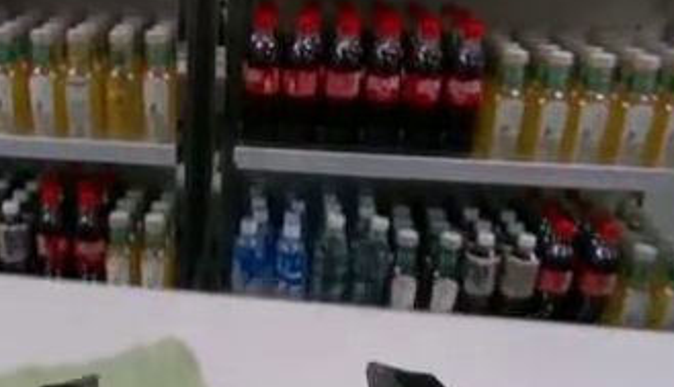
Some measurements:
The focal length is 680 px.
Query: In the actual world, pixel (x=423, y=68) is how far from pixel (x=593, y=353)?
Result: 79 centimeters
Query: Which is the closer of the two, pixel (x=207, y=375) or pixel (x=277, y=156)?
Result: Pixel (x=207, y=375)
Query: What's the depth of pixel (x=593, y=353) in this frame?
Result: 53 centimeters
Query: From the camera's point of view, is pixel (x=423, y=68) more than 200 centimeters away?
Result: No
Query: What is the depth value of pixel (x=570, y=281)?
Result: 135 centimeters
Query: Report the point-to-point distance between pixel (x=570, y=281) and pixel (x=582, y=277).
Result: 2 centimeters
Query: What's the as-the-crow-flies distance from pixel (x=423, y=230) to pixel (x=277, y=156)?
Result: 36 centimeters
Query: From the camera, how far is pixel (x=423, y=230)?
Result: 141 centimeters
